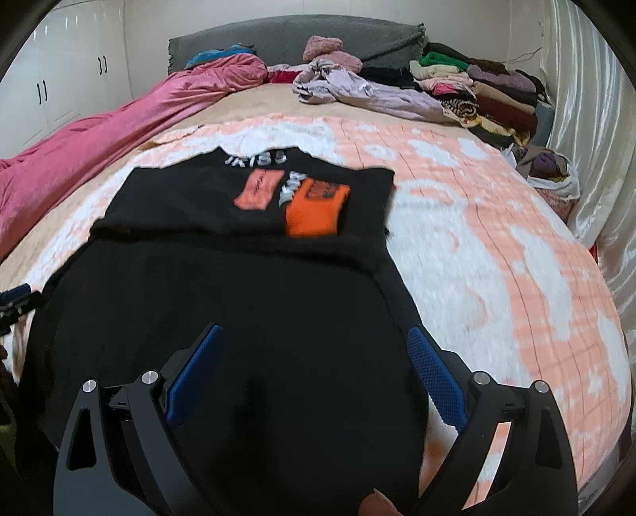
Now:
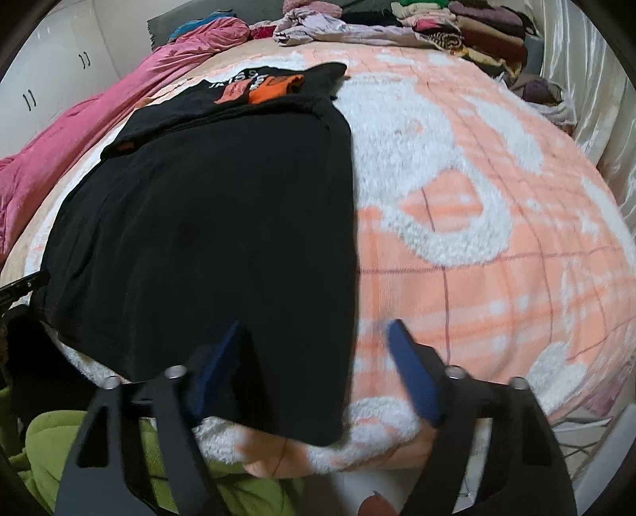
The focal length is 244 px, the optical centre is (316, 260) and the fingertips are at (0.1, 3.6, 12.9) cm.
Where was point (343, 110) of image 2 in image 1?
[403, 270]
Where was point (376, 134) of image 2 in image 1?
[448, 338]
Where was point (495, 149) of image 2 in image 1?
[540, 326]
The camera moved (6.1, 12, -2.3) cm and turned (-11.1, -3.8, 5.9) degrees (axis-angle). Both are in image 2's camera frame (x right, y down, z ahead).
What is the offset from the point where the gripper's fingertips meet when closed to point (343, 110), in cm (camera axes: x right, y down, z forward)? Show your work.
Match in image 1: (403, 270)
Lens distortion: too large to triangulate
Estimated depth ≈ 22.0 cm
Right of the camera ≈ 2.9 cm
Down from the camera ≈ -15.9 cm
From the fingertips = (right, down, depth) - fingertips = (2.9, -15.9, 22.0) - (0.1, 3.6, 12.9) = (2.8, -19.5, 9.1) cm
Would the fingertips close on that exact spot? no
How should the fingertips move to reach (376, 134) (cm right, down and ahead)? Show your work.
Match in image 1: (448, 338)
Lens distortion: too large to triangulate
Estimated depth ≈ 18.3 cm
Right of the camera ≈ 5.1 cm
Down from the camera ≈ -10.8 cm
From the fingertips = (right, down, depth) - fingertips = (5.1, -10.8, 18.3) - (0.1, 3.6, 12.9) = (5.0, -14.4, 5.4) cm
Would the fingertips close on that exact spot? no
